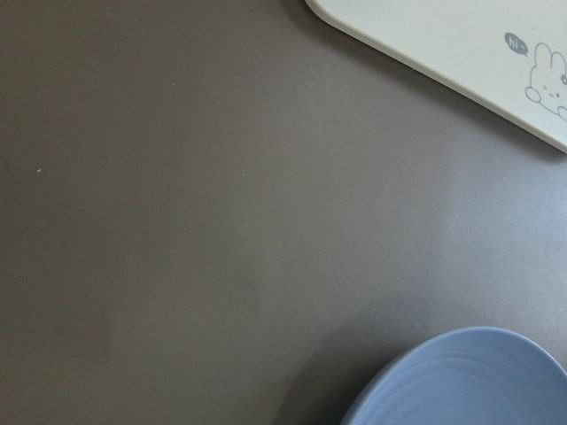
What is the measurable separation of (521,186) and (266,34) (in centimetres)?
22.6

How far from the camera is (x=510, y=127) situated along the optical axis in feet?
1.07

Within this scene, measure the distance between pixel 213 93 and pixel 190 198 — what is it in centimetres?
6.1

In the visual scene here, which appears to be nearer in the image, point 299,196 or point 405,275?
point 299,196

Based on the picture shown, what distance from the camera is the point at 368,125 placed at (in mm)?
268

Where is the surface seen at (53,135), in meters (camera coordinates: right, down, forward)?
(-0.108, -0.037, 0.192)

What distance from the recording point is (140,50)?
0.705 ft

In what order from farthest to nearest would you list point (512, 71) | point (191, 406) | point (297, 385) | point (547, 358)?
point (512, 71)
point (547, 358)
point (297, 385)
point (191, 406)

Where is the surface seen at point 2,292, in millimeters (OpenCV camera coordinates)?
(-120, 33, 175)

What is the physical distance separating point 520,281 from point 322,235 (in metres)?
0.17

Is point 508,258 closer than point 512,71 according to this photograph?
Yes

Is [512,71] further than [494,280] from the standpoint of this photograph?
Yes

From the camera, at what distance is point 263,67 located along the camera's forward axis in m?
0.24

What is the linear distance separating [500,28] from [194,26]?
25.5cm

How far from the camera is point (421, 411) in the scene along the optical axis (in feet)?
0.81

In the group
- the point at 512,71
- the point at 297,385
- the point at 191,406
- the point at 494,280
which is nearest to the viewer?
the point at 191,406

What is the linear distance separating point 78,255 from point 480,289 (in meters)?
0.25

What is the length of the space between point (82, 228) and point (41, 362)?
6.0cm

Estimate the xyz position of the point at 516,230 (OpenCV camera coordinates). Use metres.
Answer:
(0.176, 0.012, 0.311)

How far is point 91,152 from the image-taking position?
19.8 cm

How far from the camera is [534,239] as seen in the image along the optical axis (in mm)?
318

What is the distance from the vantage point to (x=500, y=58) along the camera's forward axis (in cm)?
33.0

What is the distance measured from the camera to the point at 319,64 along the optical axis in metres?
0.26
